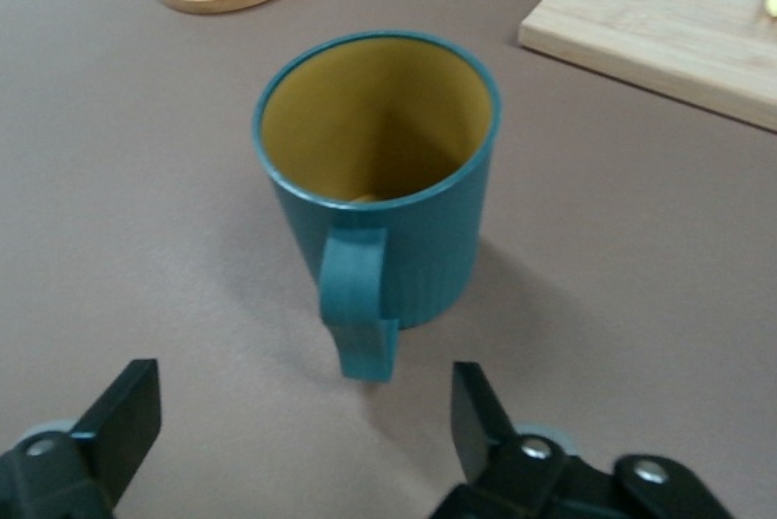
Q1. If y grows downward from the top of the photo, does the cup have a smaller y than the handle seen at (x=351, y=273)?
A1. yes

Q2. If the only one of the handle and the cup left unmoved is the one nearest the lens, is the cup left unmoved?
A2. no

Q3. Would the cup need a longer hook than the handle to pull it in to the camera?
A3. yes

